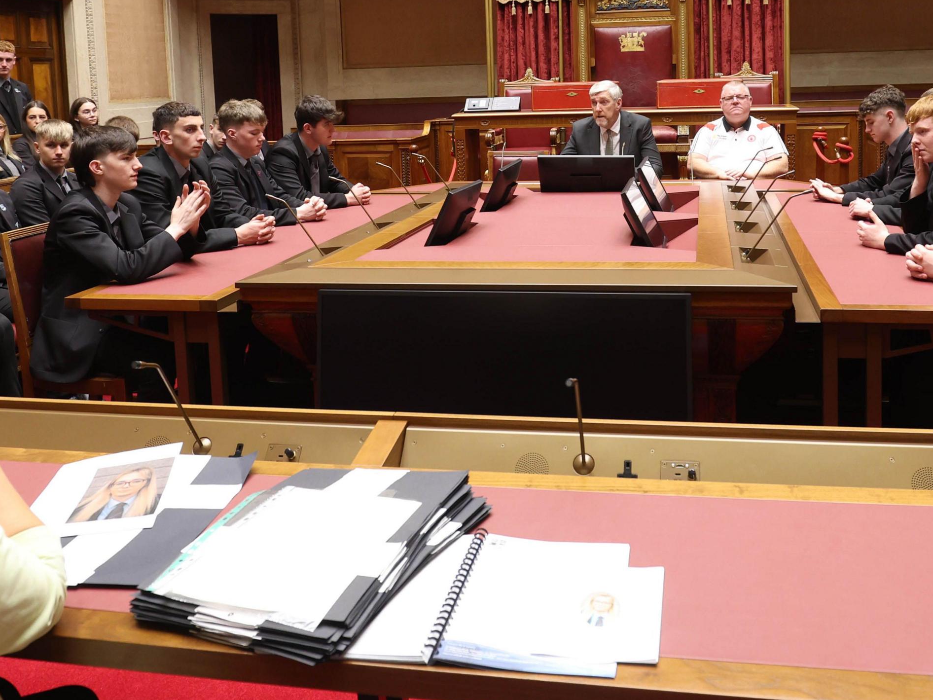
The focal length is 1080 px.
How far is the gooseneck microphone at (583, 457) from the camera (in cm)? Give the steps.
Edges: (576, 378), (584, 475)
Actual size across the view ~ 14.9 cm
Apparent size = sqrt((584 - 576)**2 + (475 - 378)**2) = 97 px
Depth = focal length * actual size / apparent size = 1080 * 14.9 / 97 = 165.9 cm
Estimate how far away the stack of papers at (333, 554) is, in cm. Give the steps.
Edges: (132, 610), (489, 510)
Actual size across the view ~ 41.2 cm
Apparent size = sqrt((489 - 132)**2 + (610 - 510)**2) = 371 px
Depth = focal length * actual size / apparent size = 1080 * 41.2 / 371 = 119.9 cm
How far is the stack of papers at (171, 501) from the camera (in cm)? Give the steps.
Edges: (32, 505), (253, 465)
Actual size across the view ~ 29.7 cm
Apparent size = sqrt((253 - 32)**2 + (505 - 465)**2) = 225 px
Depth = focal length * actual size / apparent size = 1080 * 29.7 / 225 = 142.6 cm
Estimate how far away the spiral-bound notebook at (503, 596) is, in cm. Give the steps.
Edges: (362, 632), (658, 654)
Actual size across the view ~ 31.5 cm
Apparent size = sqrt((658 - 362)**2 + (654 - 632)**2) = 297 px
Depth = focal length * actual size / apparent size = 1080 * 31.5 / 297 = 114.5 cm
